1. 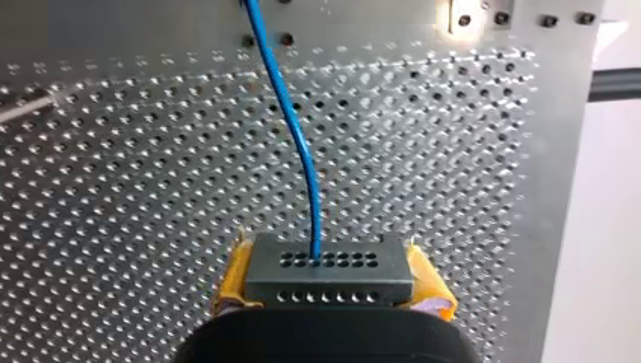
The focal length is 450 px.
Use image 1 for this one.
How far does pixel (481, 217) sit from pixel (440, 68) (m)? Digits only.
0.147

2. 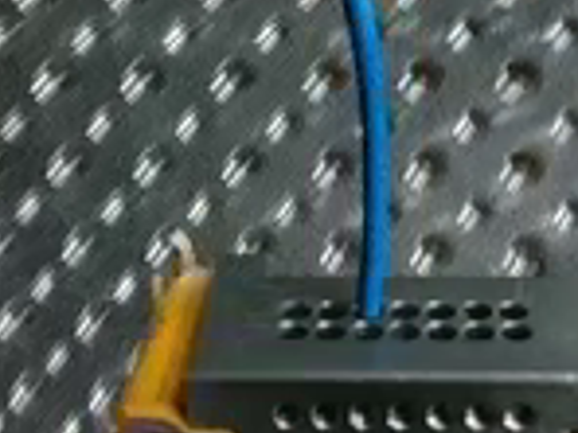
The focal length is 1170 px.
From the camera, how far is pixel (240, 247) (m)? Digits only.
0.265

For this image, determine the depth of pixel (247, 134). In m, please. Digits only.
0.253

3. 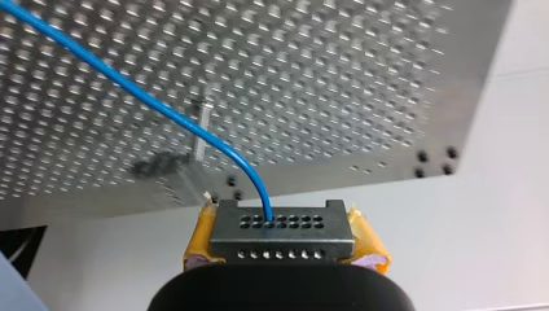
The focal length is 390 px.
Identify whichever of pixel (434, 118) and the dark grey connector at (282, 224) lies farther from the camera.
pixel (434, 118)

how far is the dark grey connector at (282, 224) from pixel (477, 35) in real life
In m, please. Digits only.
0.274

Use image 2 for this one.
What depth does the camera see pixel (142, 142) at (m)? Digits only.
0.259

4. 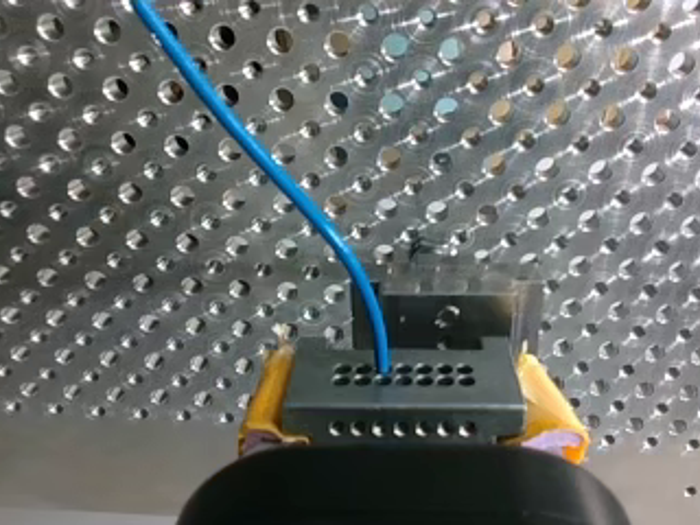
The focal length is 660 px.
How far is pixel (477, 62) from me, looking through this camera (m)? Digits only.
0.261

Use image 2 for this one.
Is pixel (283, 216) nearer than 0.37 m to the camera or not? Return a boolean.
true

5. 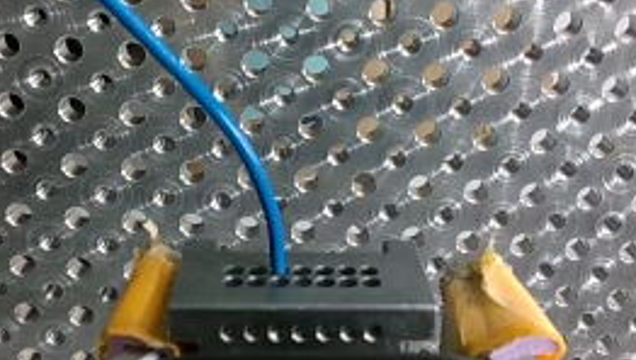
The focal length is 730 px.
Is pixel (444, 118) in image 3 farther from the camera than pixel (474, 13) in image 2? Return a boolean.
true

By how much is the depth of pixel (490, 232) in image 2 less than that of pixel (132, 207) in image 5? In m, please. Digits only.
0.043

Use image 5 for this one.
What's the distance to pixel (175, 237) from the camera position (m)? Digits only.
0.298

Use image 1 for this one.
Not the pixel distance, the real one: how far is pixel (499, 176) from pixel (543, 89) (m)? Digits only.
0.082

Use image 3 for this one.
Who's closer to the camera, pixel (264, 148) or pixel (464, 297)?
pixel (264, 148)

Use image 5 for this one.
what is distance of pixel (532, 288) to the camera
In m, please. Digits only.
0.307

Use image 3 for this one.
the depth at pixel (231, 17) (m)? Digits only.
0.290

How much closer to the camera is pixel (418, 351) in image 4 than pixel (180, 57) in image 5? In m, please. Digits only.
0.143

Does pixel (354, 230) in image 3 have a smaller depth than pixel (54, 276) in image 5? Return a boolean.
true

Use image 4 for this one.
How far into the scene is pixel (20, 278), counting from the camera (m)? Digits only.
0.307

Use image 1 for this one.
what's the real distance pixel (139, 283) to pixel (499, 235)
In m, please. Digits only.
0.352

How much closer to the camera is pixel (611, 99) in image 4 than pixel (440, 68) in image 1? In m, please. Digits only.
0.118

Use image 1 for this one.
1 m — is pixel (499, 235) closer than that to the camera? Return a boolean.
true

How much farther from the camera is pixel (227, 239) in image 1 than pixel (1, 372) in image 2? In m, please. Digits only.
0.134

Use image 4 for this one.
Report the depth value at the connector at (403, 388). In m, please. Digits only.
0.115

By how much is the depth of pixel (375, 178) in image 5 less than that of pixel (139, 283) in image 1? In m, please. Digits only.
0.154

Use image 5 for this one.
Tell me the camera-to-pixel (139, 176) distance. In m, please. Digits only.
0.289

